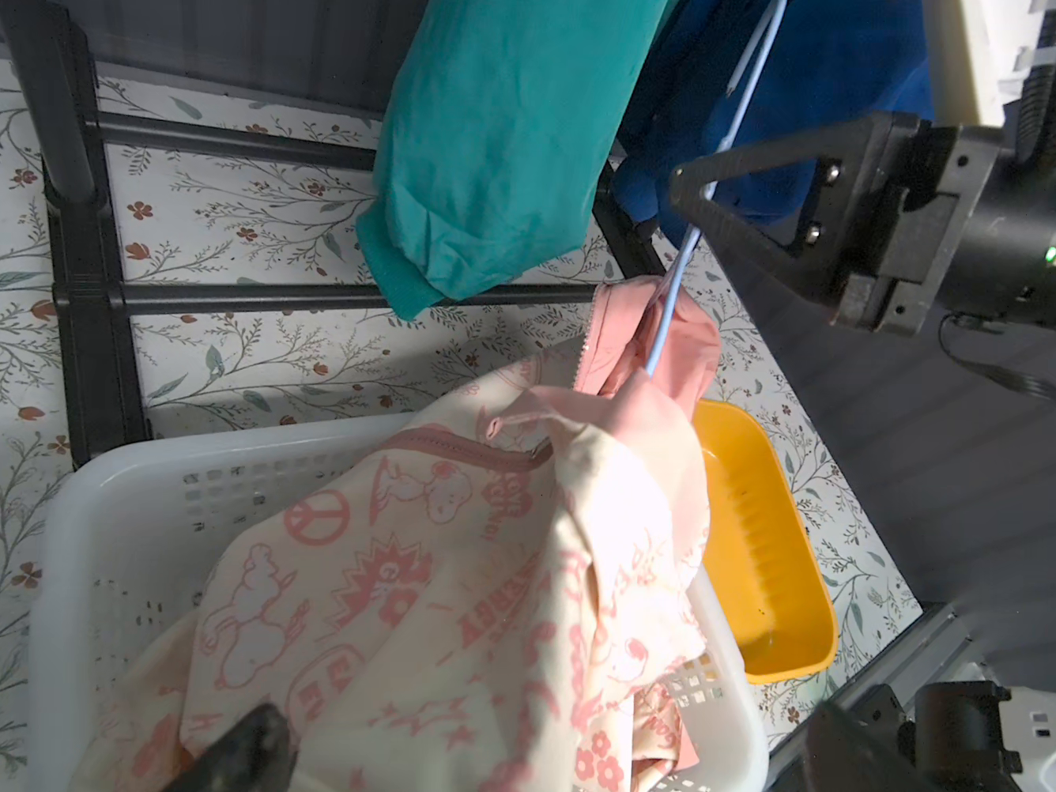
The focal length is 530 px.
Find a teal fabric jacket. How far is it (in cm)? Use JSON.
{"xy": [534, 38], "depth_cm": 21.0}
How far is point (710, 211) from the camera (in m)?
0.227
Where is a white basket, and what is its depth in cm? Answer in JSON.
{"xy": [144, 518], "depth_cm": 26.0}
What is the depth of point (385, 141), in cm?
26.8
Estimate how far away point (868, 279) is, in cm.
19.0
